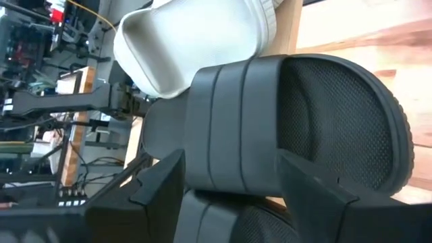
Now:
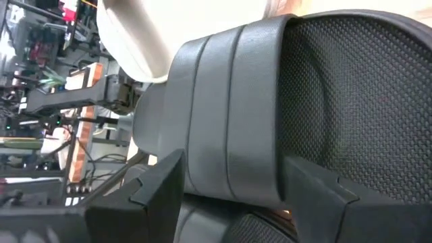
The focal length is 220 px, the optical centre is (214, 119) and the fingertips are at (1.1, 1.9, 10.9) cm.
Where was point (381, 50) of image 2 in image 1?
[346, 85]
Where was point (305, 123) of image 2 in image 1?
[295, 134]
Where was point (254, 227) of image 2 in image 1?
[256, 216]
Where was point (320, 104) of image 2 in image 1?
[306, 120]
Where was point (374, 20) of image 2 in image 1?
[341, 66]
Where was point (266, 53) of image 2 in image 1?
[268, 85]
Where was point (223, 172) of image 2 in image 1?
[238, 171]
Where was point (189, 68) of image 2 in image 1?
[206, 92]
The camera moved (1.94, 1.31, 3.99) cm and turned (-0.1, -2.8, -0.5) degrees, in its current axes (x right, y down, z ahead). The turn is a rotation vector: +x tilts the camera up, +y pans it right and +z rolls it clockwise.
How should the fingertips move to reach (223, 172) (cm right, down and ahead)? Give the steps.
Match in image 1: (238, 171)
Lens distortion: small
Without the rotation = (238, 171) rotated by (0.1, 2.8, 0.5) degrees = (248, 171)
Parallax in x = 248 - 223 = 25 px
Pixels from centre = 248 - 214 = 34 px
Depth = (focal length * move right - pixels from centre * move ahead) / parallax = (220 * 1.94 - 34 * 3.99) / 25 = (426.8 - 135.66) / 25 = 291.14 / 25 = 11.6 cm
Right of the camera = (x - centre x) * depth / focal length = (223 - 214) * 11.6 / 220 = 0.5 cm
Down from the camera = (y - centre y) * depth / focal length = (172 - 119) * 11.6 / 220 = 2.8 cm
From the fingertips = (right, down, depth) - fingertips = (0.5, 2.8, 11.6) - (1.1, 1.9, 10.9) = (-0.6, 0.9, 0.7) cm
If I closed now, would that point be between the fingertips? maybe
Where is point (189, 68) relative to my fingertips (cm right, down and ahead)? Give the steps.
Match in image 1: (206, 92)
Lens distortion: small
Without the rotation = (206, 92) rotated by (0.1, 2.8, 0.5) degrees = (217, 92)
Parallax in x = 217 - 189 = 28 px
Pixels from centre = 217 - 214 = 3 px
Depth = (focal length * move right - pixels from centre * move ahead) / parallax = (220 * 1.94 - 3 * 3.99) / 28 = (426.8 - 11.97) / 28 = 414.83 / 28 = 14.8 cm
Right of the camera = (x - centre x) * depth / focal length = (189 - 214) * 14.8 / 220 = -1.7 cm
Down from the camera = (y - centre y) * depth / focal length = (68 - 119) * 14.8 / 220 = -3.4 cm
From the fingertips = (right, down, depth) - fingertips = (-1.7, -3.4, 14.8) - (1.1, 1.9, 10.9) = (-2.8, -5.3, 3.9) cm
If I closed now, would that point be between the fingertips? no
